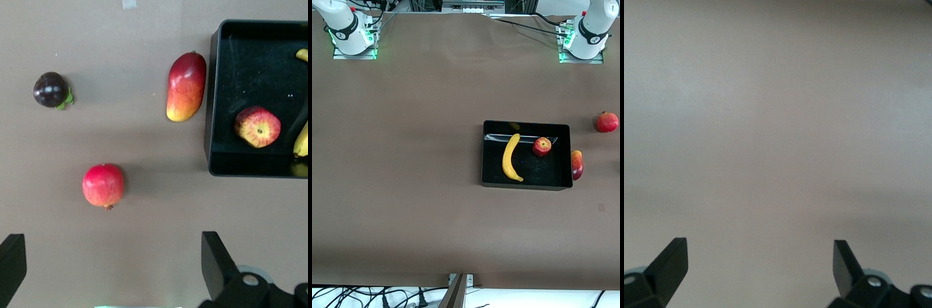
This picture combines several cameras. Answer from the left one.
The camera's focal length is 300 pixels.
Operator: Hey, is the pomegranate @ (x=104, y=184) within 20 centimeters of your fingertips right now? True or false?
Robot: False
